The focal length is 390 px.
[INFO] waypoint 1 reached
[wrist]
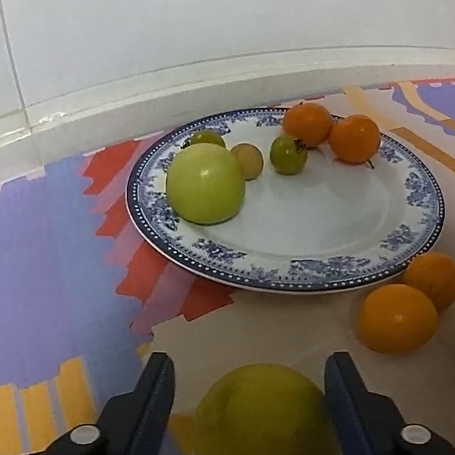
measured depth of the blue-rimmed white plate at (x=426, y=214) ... 23.2 cm
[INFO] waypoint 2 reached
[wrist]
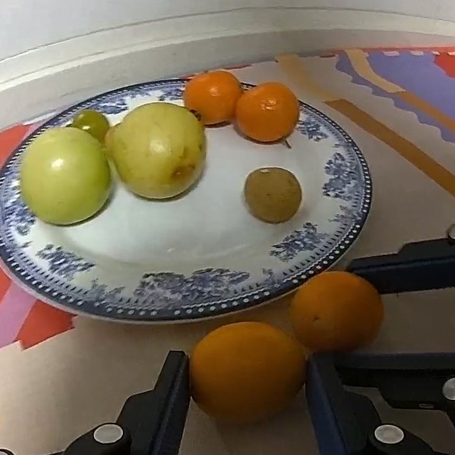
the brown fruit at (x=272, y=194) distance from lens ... 17.5 cm
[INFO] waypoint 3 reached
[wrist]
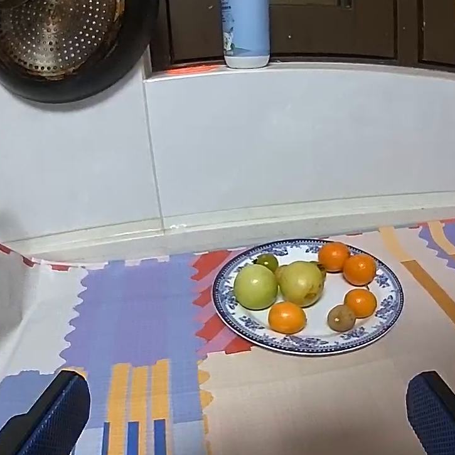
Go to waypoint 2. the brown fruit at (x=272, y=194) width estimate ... 2.8 cm
